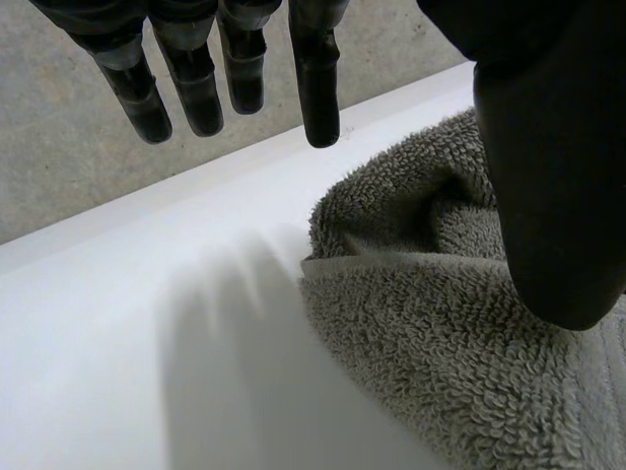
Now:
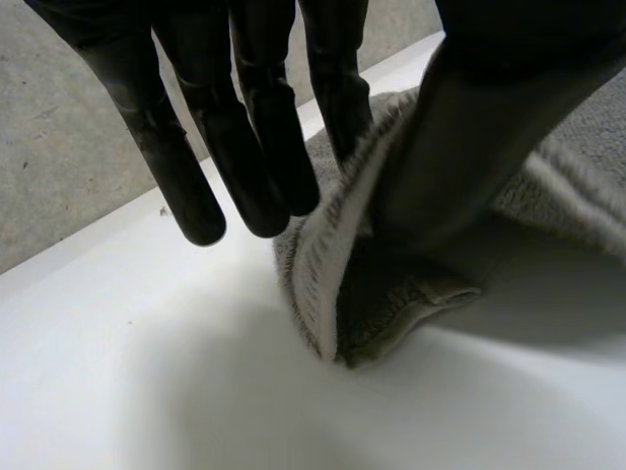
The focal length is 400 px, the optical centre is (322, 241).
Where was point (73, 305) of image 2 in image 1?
[167, 244]
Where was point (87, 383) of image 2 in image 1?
[161, 326]
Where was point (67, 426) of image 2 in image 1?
[136, 362]
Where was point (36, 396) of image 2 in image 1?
[120, 323]
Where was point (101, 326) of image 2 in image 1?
[185, 273]
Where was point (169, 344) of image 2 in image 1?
[237, 311]
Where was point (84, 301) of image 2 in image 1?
[177, 243]
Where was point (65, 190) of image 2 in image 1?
[184, 129]
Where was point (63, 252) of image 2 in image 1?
[171, 188]
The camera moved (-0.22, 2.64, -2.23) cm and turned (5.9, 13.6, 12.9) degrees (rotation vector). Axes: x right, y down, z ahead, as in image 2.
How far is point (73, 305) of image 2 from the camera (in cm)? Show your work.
Match in image 1: (167, 244)
Lens distortion: small
Corrected for the turn = (167, 244) rotated by (-5.9, -13.6, -12.9) degrees = (53, 340)
Shift in y = 340 − 305 = 35 px
Pixels from centre = 340 − 241 = 99 px
Depth = (focal length × move down − pixels from centre × move ahead) / shift = (400 × 2.64 − 99 × (-2.23)) / 35 = (1056 − (-220.77)) / 35 = 1276.77 / 35 = 36.5 cm
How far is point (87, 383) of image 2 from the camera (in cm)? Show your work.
Match in image 1: (161, 326)
Lens distortion: small
Corrected for the turn = (161, 326) rotated by (-5.9, -13.6, -12.9) degrees = (63, 437)
Shift in y = 437 − 383 = 54 px
Pixels from centre = 437 − 241 = 196 px
Depth = (focal length × move down − pixels from centre × move ahead) / shift = (400 × 2.64 − 196 × (-2.23)) / 54 = (1056 − (-437.08)) / 54 = 1493.08 / 54 = 27.6 cm
